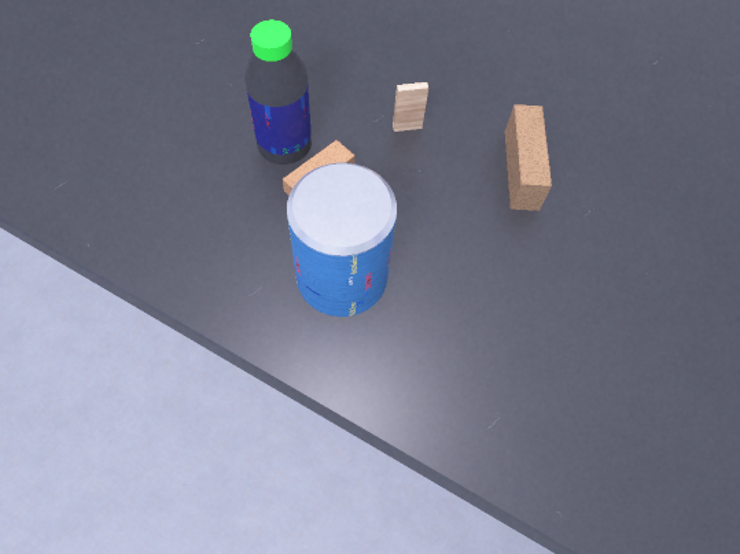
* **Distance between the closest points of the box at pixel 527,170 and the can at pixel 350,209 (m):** 0.12 meters
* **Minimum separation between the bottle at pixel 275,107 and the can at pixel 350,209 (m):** 0.09 meters
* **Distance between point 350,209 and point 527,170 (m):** 0.18 meters
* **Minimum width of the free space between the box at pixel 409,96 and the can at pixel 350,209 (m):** 0.12 meters
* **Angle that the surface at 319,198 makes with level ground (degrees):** 0 deg
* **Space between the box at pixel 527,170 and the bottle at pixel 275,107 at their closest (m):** 0.18 meters
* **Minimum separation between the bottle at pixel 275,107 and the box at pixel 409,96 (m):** 0.08 meters
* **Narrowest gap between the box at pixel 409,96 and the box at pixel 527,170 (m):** 0.08 meters
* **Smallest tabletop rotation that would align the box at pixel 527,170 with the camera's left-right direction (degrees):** 87 deg
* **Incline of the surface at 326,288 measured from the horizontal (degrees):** 90 deg
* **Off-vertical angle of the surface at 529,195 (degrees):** 0 deg
